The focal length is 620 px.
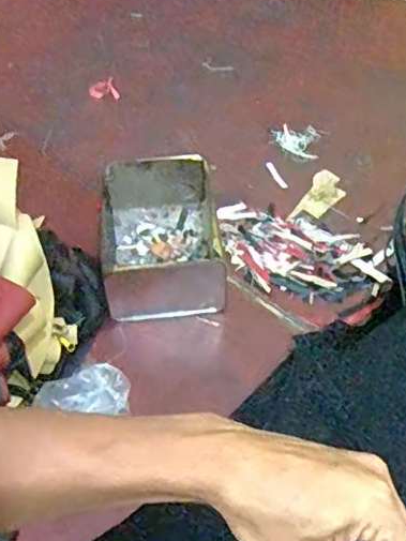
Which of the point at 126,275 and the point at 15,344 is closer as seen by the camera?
the point at 15,344

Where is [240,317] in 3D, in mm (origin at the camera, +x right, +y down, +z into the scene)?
(54, 69, 913)

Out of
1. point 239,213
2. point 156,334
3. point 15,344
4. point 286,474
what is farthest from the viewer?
point 239,213

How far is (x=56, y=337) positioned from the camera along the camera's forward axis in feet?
2.617

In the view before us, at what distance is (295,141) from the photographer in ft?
3.894

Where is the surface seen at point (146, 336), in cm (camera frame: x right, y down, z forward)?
(-8.4, 9.7, 90.5)

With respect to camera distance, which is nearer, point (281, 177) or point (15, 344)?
point (15, 344)

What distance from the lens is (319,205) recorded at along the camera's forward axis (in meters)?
1.080

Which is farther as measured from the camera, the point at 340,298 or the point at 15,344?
the point at 340,298

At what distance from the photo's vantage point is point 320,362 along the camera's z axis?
796mm

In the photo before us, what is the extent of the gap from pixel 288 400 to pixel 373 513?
463mm

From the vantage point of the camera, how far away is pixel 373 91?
1396 millimetres

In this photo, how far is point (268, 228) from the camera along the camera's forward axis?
1.005 meters

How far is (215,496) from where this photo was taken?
1.091ft

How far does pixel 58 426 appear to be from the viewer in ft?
1.131

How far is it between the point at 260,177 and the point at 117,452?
2.782 ft

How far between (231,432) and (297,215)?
745 mm

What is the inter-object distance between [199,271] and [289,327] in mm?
157

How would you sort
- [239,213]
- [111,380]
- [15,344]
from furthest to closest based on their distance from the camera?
[239,213]
[111,380]
[15,344]

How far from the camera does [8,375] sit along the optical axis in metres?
0.714

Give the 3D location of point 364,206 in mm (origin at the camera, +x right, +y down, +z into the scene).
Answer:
(275, -110, 1072)

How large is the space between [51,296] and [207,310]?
0.233m
